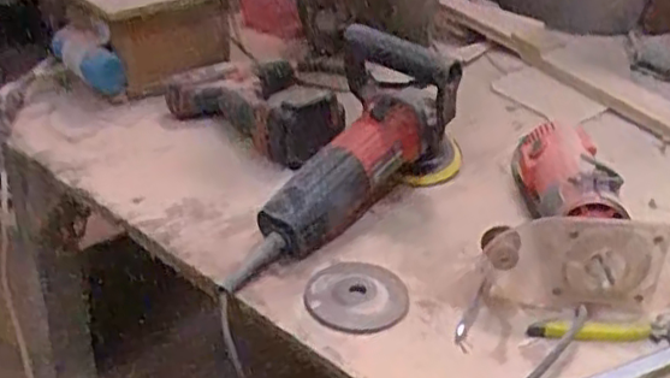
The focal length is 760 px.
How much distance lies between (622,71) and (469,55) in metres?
0.280

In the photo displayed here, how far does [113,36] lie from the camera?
1037 millimetres

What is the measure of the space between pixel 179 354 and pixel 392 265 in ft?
2.287

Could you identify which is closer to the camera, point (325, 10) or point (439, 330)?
point (439, 330)

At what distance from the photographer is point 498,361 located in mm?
600

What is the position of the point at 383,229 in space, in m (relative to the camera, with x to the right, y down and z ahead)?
(0.047, 0.039, 0.748)

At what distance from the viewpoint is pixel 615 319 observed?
0.632 metres

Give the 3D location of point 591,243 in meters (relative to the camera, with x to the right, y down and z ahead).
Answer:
(0.209, 0.045, 0.623)

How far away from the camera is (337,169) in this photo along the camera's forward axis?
69.3 centimetres

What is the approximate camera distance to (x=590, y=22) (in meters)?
1.242

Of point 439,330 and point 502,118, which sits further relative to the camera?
point 502,118

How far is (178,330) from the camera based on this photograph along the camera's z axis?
4.167 feet

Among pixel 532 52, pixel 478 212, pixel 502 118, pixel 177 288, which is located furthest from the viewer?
pixel 177 288

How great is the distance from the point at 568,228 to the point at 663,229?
75 mm

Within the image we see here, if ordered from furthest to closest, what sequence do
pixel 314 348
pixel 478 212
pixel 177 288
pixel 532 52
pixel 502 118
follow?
1. pixel 177 288
2. pixel 532 52
3. pixel 502 118
4. pixel 478 212
5. pixel 314 348

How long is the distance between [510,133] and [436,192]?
0.551 feet

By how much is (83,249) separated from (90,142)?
1.340 ft

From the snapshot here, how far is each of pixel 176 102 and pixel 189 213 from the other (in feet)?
0.710

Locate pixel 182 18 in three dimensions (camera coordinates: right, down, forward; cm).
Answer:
(-19.4, -21.6, 96.9)

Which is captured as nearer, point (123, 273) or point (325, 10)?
point (325, 10)

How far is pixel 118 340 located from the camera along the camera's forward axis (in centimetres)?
132.2

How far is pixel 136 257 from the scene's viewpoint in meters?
1.233

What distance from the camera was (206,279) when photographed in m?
0.674
